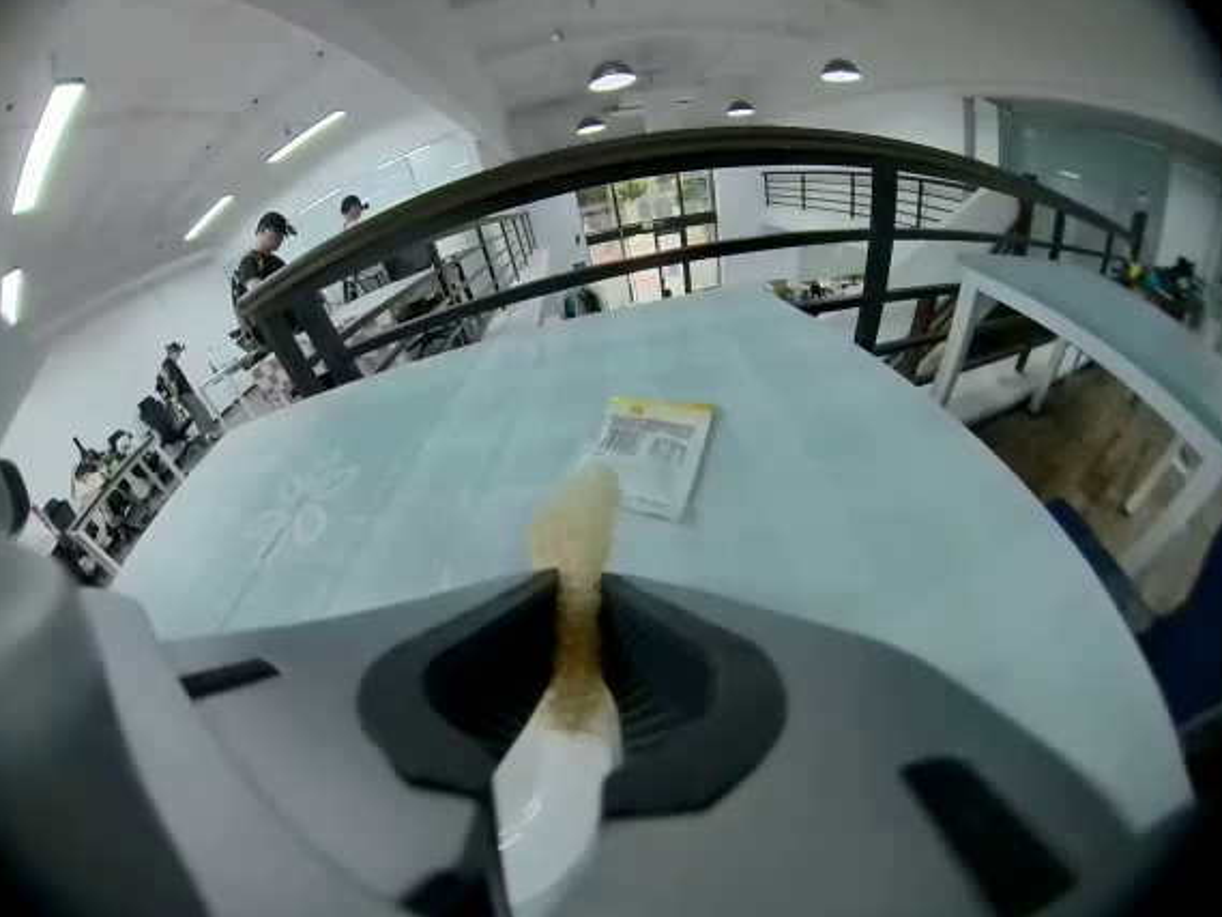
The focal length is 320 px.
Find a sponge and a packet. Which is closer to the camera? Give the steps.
Sponge: pixel (574, 570), depth ~ 10.2 cm
Packet: pixel (658, 452), depth ~ 22.5 cm
Comparison: 10.2 < 22.5
Answer: sponge
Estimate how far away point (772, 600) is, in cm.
13.4
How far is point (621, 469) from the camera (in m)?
0.218
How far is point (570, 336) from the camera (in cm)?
43.6
